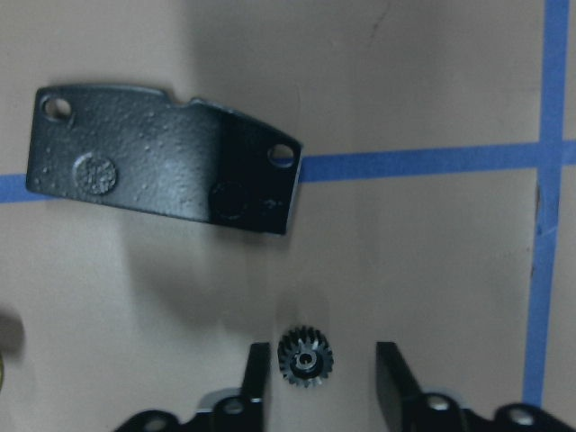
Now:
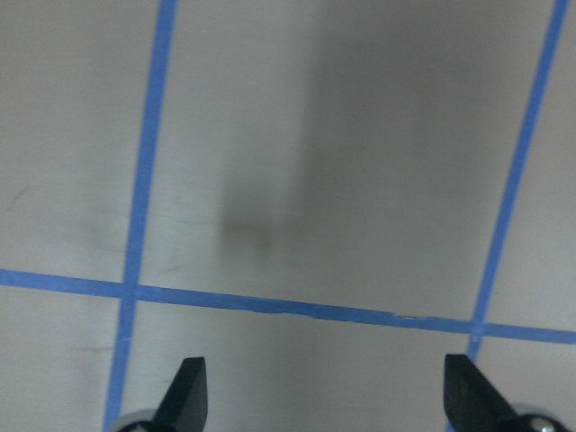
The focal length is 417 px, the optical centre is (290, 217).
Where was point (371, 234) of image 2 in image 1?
out of view
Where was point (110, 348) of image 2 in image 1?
[530, 249]
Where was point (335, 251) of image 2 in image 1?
out of view
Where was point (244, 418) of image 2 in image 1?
out of view
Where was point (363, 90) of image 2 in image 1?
out of view
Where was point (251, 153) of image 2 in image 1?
out of view
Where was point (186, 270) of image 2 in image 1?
out of view
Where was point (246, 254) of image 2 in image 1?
out of view
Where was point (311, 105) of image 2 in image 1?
out of view
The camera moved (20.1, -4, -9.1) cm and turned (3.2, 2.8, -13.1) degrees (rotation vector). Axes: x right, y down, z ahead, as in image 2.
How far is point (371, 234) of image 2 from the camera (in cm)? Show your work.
Same point in image 1: out of view, so can't triangulate
Estimated depth ≈ 27.9 cm
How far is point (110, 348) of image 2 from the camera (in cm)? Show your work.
Same point in image 1: (530, 249)
Lens distortion: small
Corrected for the turn = (530, 249) rotated by (-3.2, -2.8, 13.1) degrees = (490, 322)
Disparity in x = 490 - 110 = 380 px
Pixels from centre = 490 - 290 = 200 px
Depth = (focal length * move right - pixels from centre * move ahead) / disparity = (417 * 20.1 - 200 * (-9.1)) / 380 = (8381.7 - (-1820)) / 380 = 10201.7 / 380 = 26.8 cm
